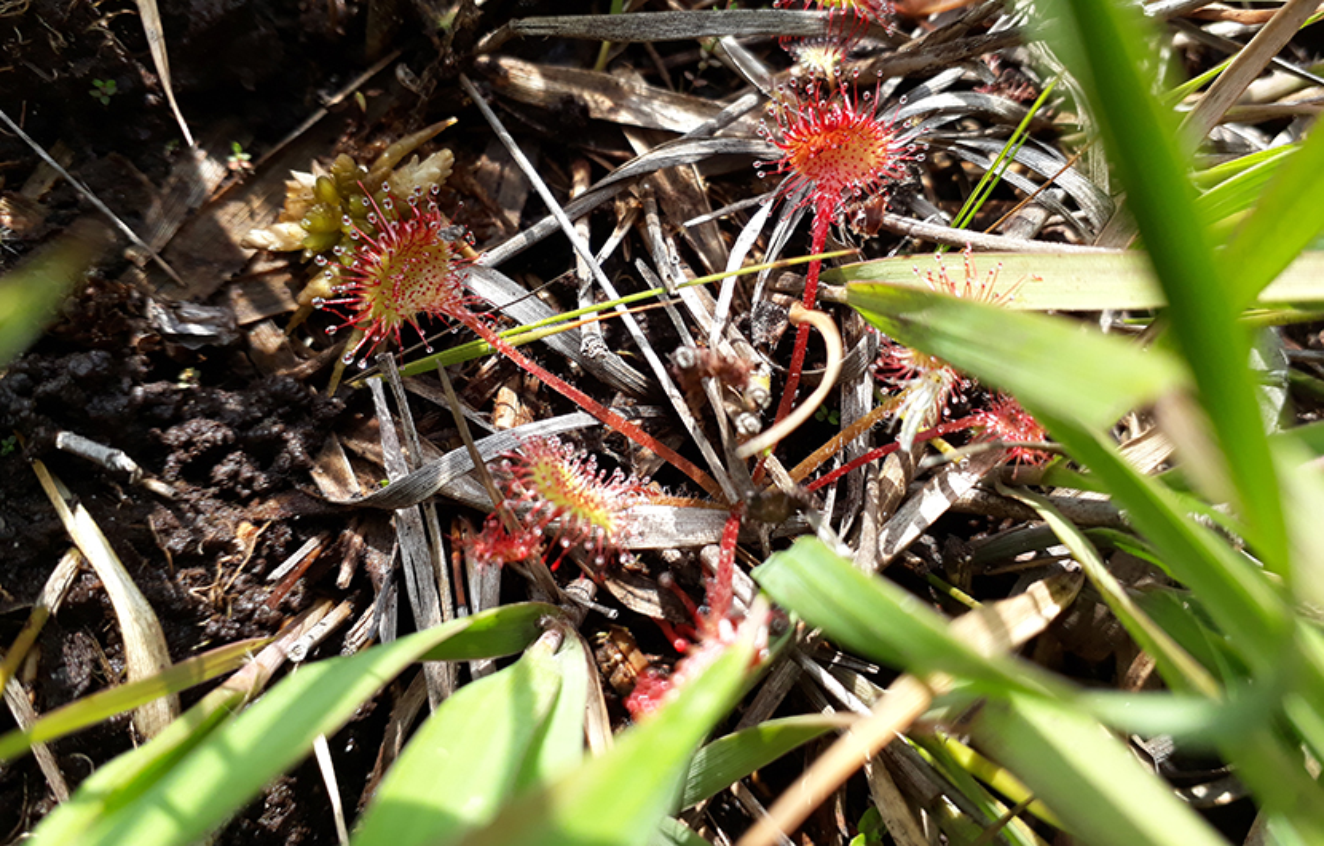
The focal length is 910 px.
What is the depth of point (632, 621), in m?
0.07
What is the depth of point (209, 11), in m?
0.08
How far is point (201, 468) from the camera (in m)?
0.07
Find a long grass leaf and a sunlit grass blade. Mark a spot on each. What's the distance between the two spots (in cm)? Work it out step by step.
Long grass leaf: at (881, 618), depth ≈ 4.7 cm
Sunlit grass blade: at (589, 310), depth ≈ 7.2 cm
Difference across the image ≈ 2.6 cm
Depth difference = 7.2 − 4.7 = 2.5 cm
Distance = √(difference across the image² + depth difference²) = √(2.6² + 2.5²) = 3.6 cm
